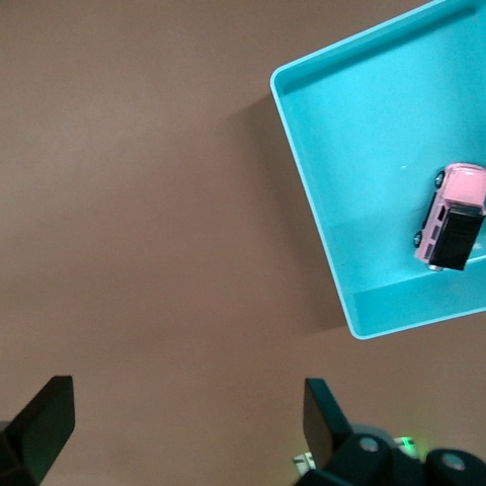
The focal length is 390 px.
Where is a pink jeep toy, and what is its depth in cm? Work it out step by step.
Location: (444, 240)
Edges: (434, 269), (472, 164)
Size in pixels = sqrt((472 - 434)^2 + (269 - 164)^2) = 112 px
Physical size ≈ 13.0 cm
Distance from the camera = focal length * physical size / size in pixels = 390 * 13.0 / 112 = 45.3 cm
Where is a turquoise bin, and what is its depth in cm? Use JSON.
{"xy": [435, 88], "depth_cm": 45.0}
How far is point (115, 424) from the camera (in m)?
0.697
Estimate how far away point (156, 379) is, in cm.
64.8
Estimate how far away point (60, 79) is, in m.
0.511
